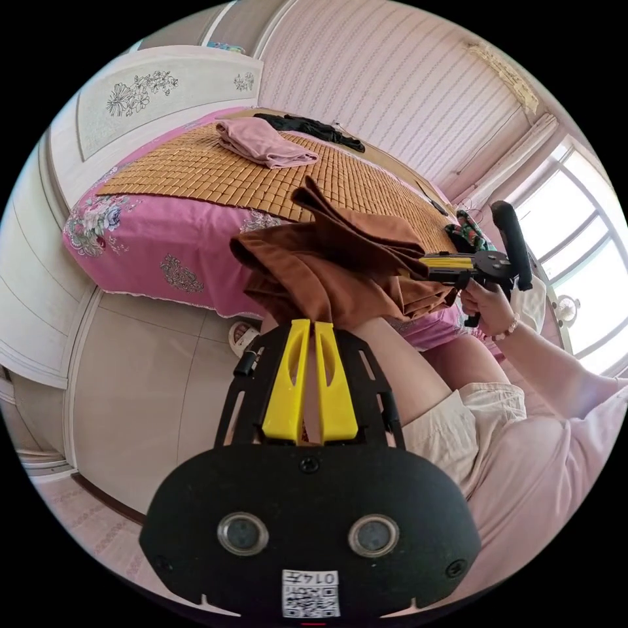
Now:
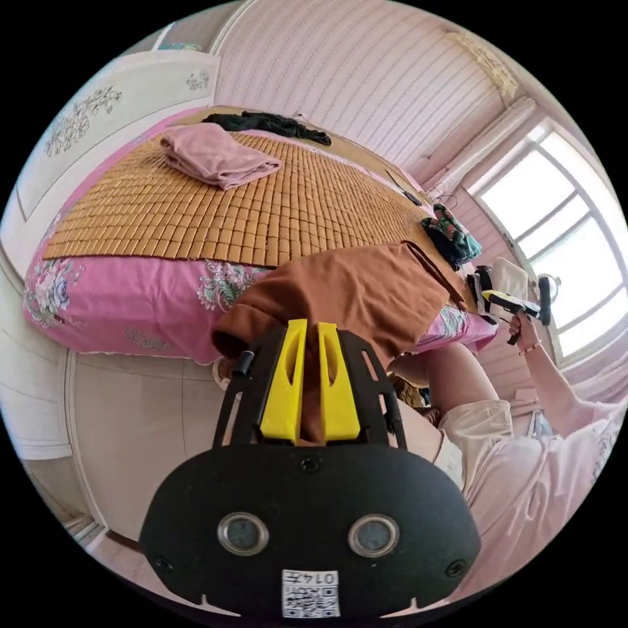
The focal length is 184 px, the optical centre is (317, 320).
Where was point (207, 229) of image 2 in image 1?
[254, 191]
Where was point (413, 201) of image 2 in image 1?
[439, 211]
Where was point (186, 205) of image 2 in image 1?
[238, 174]
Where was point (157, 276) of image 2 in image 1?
[208, 213]
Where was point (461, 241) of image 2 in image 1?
[481, 247]
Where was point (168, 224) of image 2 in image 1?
[221, 183]
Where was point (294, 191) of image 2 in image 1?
[328, 179]
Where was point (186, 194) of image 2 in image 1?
[238, 167]
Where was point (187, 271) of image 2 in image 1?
[234, 214]
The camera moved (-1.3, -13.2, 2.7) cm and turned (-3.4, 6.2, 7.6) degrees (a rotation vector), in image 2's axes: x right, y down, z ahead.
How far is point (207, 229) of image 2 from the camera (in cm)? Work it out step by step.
In image 1: (254, 191)
Lens distortion: too large to triangulate
Depth ≈ 30.8 cm
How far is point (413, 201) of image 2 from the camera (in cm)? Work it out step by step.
In image 1: (439, 211)
Lens distortion: too large to triangulate
Depth ≈ 104.0 cm
